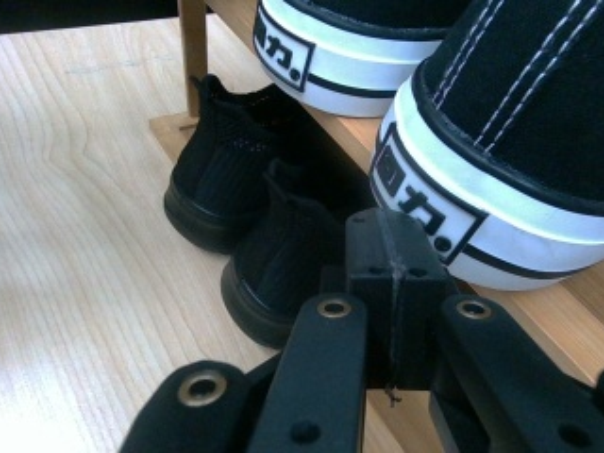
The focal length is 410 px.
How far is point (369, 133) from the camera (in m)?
0.150
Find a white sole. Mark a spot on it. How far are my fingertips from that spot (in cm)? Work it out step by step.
Where the fingertips would meet: pixel (371, 250), depth ≈ 11.2 cm
White sole: pixel (340, 70), depth ≈ 13.6 cm
Forward = object depth − fingertip depth = 13.6 − 11.2 = 2.4 cm
Right of the fingertips ≈ -0.8 cm
Down from the fingertips ≈ -5.8 cm
Distance = √(forward² + right² + down²) = √(2.4² + (-0.8)² + (-5.8)²) = 6.3 cm
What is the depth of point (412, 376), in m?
0.084
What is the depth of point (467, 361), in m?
0.063
